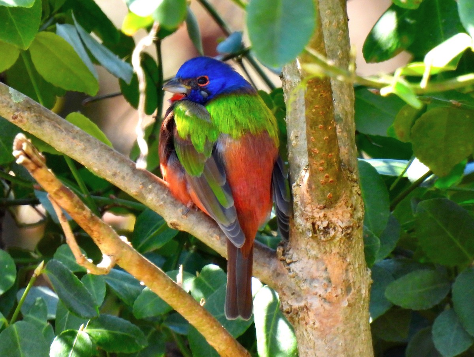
Could you tell me the width of the bird in centimetres? Return JSON. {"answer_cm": 5.6}
Next, the distance between the bird at (x=224, y=162) and the pale branch at (x=142, y=92). [centimetres] Return JSON. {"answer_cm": 9.0}
hmm, the bird or the pale branch at (x=142, y=92), which one is actually larger
Return JSON. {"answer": "bird"}
At what distance from the camera does the pale branch at (x=142, y=92) appear in centimetres? Return JSON. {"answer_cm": 32.5}
How far is the bird from me, looking through this camera in centimetres? Return JSON. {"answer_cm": 40.5}
